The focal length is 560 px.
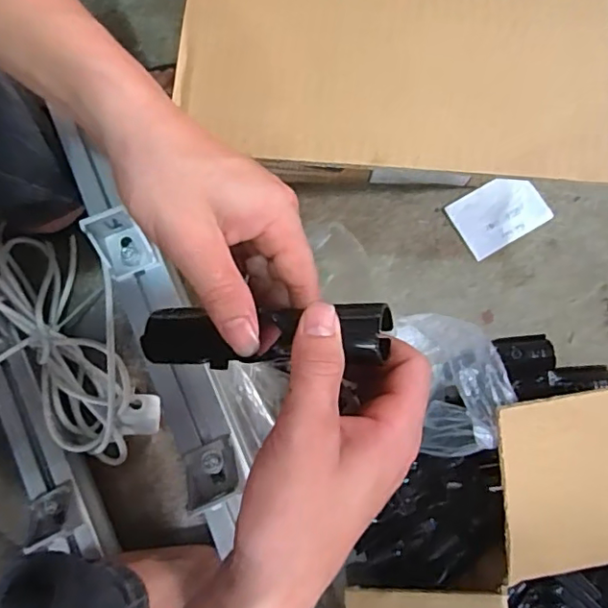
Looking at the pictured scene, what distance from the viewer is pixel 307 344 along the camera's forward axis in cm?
25.6

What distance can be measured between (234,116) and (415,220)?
31.8 centimetres

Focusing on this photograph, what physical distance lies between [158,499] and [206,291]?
0.353 metres

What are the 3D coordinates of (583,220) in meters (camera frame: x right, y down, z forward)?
(0.303, -0.091, 0.585)

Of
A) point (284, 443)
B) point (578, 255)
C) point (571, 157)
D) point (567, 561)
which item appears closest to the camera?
point (284, 443)

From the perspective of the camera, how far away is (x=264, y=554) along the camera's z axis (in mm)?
233

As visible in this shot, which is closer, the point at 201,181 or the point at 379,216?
the point at 201,181

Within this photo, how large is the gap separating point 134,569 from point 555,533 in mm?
306

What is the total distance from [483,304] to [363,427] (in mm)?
356

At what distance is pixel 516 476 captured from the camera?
364mm

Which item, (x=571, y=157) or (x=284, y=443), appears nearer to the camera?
(x=284, y=443)

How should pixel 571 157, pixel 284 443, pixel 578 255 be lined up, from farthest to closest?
pixel 578 255
pixel 571 157
pixel 284 443

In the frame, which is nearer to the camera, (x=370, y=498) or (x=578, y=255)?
(x=370, y=498)

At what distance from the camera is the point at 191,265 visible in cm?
26.3

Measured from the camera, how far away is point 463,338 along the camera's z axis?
440 millimetres

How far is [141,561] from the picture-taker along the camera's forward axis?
456 millimetres

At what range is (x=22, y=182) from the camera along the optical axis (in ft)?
1.374

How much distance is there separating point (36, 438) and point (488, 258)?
470mm

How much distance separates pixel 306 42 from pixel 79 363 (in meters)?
0.377

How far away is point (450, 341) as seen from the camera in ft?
1.454

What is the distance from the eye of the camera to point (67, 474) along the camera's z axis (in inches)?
20.42

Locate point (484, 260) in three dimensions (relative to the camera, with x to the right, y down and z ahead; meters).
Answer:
(0.191, -0.047, 0.578)

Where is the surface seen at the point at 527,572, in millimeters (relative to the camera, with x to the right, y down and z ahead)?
(155, 184, 390)
